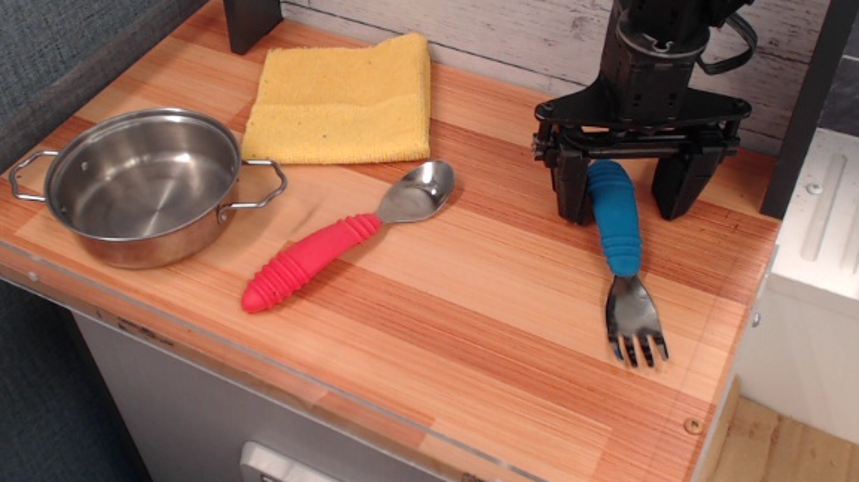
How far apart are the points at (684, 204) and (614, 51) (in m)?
0.091
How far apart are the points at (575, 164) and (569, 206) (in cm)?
3.0
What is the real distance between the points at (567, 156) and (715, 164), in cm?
7.5
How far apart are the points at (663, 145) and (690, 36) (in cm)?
7.1
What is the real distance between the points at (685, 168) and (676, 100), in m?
0.051
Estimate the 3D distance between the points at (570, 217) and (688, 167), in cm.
6.3
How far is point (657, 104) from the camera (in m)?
0.416
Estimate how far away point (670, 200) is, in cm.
47.7
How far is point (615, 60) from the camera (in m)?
0.427
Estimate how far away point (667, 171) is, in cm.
48.0
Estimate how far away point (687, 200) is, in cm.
46.1
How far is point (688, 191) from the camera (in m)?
0.456
